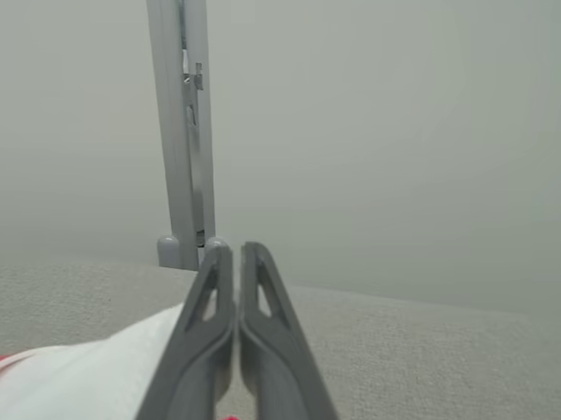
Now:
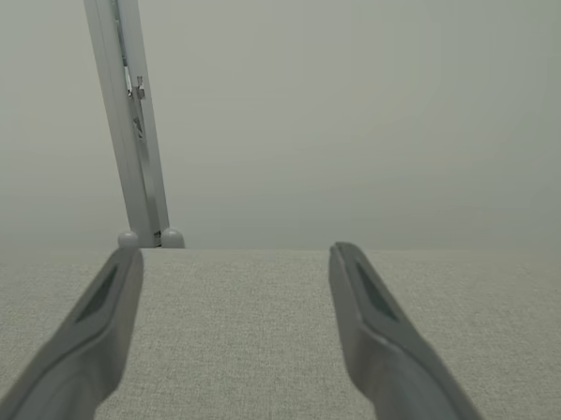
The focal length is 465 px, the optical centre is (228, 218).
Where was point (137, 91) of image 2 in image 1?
[194, 77]
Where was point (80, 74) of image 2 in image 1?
[130, 55]
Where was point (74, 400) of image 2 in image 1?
on the gripper
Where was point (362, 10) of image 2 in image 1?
[479, 0]
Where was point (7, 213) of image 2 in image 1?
[42, 200]
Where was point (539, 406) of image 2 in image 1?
out of view
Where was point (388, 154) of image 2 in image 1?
[487, 179]
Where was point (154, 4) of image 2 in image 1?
out of view
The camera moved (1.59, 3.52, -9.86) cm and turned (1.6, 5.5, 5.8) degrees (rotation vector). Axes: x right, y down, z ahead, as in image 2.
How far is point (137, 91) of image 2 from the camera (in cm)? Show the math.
In image 1: (194, 77)
Lens distortion: small
Without the rotation = (194, 77) rotated by (-1.6, -5.5, -5.8) degrees = (136, 96)
Shift in y = 96 - 91 = 5 px, too small to triangulate
Estimated depth: about 70.9 cm
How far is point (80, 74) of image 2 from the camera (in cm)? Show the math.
In image 1: (130, 55)
Lens distortion: small
Without the rotation = (130, 55) rotated by (-1.6, -5.5, -5.8) degrees = (68, 78)
Shift in x = 68 - 80 = -12 px
Pixels from centre = 68 - 228 = -160 px
Depth = (focal length * move right - pixels from centre * move ahead) / shift = (465 * 1.59 - (-160) * (-9.86)) / (-12) = (739.35 - 1577.6) / (-12) = -838.25 / (-12) = 69.9 cm
